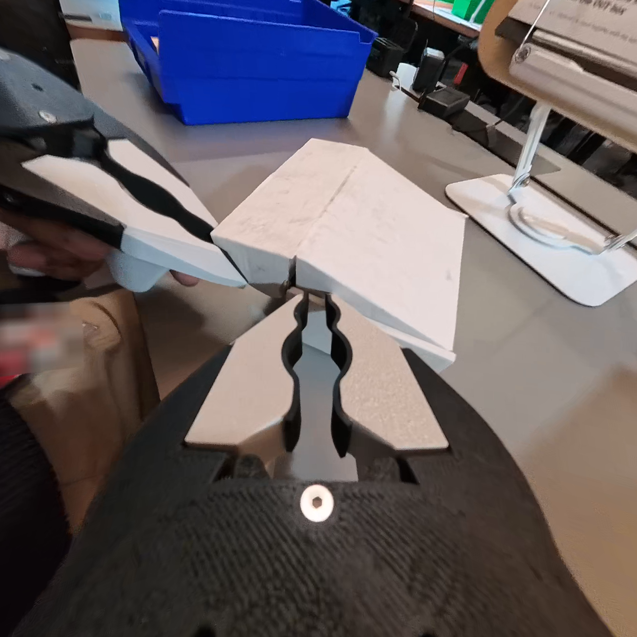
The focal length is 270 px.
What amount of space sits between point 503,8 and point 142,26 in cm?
46.2

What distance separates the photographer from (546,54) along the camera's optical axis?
226 mm

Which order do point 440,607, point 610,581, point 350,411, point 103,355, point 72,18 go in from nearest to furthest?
point 440,607 → point 350,411 → point 610,581 → point 103,355 → point 72,18

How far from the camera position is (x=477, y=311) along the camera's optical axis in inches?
9.80

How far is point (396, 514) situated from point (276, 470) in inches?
4.80

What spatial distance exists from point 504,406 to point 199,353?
224 mm

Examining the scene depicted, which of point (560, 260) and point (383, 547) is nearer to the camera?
point (383, 547)

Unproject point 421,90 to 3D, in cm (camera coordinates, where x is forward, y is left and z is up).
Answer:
(59.9, -23.0, 51.2)

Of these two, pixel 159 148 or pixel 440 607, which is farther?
pixel 159 148

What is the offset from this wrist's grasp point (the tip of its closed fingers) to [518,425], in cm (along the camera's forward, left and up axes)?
(4.0, -14.4, -9.1)

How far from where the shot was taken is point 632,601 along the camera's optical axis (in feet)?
0.475

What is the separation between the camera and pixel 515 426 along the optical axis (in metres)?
0.191

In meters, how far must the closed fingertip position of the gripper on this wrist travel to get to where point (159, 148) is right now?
0.301

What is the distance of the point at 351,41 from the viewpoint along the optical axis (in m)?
0.354

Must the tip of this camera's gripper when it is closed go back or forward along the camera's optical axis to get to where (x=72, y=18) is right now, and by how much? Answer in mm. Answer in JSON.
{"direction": "forward", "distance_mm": 301}

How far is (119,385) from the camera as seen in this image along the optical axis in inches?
9.88

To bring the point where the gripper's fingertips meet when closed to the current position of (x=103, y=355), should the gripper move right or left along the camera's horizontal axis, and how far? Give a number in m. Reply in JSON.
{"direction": "left", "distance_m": 0.204}

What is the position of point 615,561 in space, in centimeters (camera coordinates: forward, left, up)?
(15.4, -17.2, -14.0)

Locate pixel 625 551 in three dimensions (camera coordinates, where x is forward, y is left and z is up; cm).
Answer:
(15.8, -18.1, -13.8)

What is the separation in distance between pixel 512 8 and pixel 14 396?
551 millimetres

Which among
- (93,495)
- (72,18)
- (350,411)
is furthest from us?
(72,18)

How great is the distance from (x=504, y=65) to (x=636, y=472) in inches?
14.35

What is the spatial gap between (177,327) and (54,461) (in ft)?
0.450

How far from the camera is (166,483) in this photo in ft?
0.184

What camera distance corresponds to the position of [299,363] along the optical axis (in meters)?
0.191

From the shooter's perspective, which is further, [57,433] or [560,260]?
[560,260]

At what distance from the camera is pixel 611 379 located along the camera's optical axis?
0.755 feet
